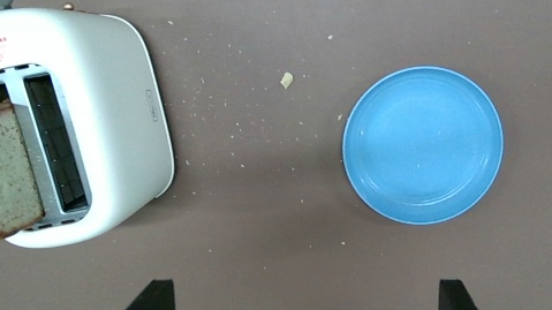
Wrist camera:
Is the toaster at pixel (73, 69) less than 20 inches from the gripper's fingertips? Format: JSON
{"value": true}

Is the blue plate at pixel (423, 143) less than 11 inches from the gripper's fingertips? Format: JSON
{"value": false}

